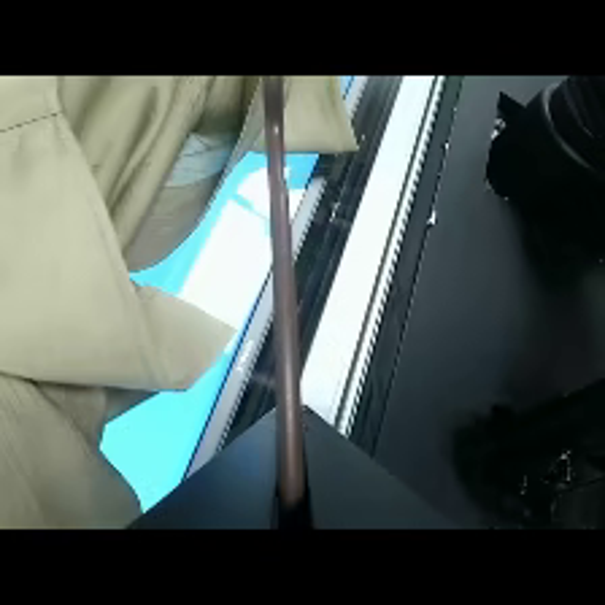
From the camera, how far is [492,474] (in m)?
0.403

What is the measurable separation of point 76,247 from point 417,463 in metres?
0.232

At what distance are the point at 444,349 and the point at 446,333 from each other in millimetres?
14

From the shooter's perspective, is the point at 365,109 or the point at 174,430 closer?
the point at 174,430

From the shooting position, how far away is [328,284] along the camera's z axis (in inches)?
16.80

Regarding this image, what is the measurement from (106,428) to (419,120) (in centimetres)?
38.7

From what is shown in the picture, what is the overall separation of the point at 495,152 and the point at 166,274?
1.135 ft

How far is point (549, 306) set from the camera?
0.514m

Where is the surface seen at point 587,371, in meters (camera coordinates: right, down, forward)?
(0.234, 0.045, 0.498)

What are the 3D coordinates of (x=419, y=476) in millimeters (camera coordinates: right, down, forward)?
(82, 97, 385)

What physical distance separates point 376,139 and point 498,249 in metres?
0.132

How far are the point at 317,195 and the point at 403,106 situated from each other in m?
0.158

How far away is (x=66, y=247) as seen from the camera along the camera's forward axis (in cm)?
29.1

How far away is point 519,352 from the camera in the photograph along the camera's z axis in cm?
47.4

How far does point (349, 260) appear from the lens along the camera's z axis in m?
0.445

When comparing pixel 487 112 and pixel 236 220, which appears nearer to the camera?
pixel 236 220

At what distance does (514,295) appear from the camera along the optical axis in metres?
0.501

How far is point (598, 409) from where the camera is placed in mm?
326

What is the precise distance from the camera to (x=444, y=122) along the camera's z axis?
56.9 cm

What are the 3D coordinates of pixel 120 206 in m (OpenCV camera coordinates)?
(-0.091, -0.060, 0.365)
